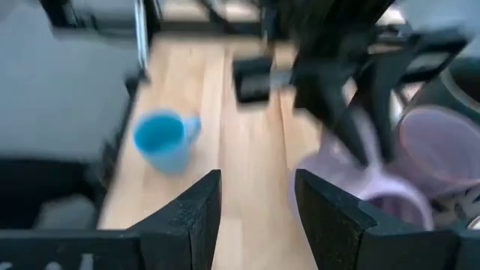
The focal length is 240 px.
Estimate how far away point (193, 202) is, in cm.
7.1
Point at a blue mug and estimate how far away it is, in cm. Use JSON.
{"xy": [166, 132], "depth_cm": 46.1}
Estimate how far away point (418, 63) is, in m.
0.201
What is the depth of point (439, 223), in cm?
28.1
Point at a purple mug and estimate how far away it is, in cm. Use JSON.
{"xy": [380, 187], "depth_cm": 17.5}
